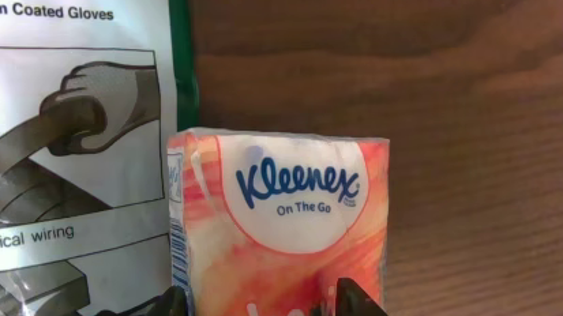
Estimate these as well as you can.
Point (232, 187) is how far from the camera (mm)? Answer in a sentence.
In camera coordinates, point (232, 187) has a depth of 86 mm.
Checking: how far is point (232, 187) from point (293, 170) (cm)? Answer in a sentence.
The straight-line distance between point (232, 187) and point (293, 170) is 1.3 cm.
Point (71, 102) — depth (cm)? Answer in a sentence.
Point (71, 102) sits 9.7 cm from the camera.
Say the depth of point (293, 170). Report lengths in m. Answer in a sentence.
The distance between the lens and point (293, 170) is 0.091 m.
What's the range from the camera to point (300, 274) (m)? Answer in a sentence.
The z-distance from the camera to point (300, 274) is 0.091 m.
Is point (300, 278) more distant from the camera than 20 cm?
No.
